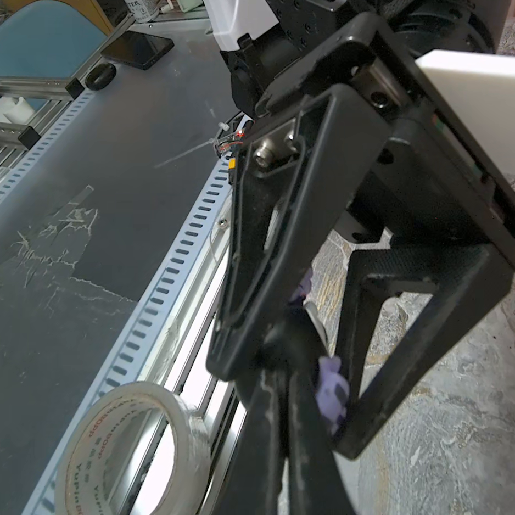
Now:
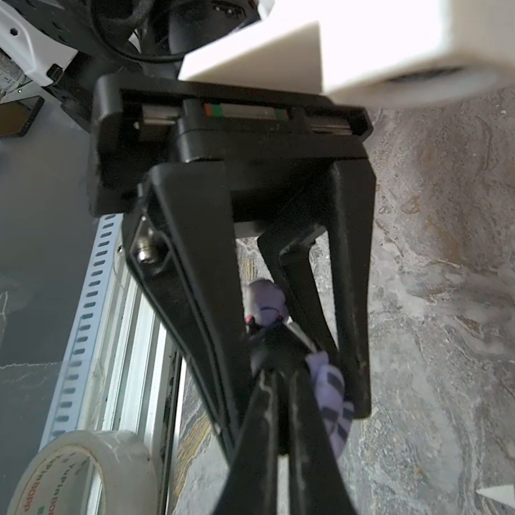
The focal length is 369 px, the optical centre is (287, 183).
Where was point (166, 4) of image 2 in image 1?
moved
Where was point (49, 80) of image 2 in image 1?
[236, 46]
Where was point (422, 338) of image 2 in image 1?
out of view
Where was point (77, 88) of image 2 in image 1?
[257, 62]
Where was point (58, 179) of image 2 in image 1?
[171, 126]
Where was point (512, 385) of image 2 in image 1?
out of view
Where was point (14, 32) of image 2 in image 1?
out of view
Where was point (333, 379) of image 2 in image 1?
on the gripper
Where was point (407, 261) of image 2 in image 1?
out of view
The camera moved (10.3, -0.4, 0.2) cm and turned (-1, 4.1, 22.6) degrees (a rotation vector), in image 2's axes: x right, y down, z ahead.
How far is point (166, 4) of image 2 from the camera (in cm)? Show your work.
Same point in image 1: it moved, so can't triangulate
Depth by eye ≈ 16.2 cm
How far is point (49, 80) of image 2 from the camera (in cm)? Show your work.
Same point in image 1: (236, 46)
Lens distortion: small, but non-square pixels can throw off triangulation
Depth by eye ≈ 32.4 cm
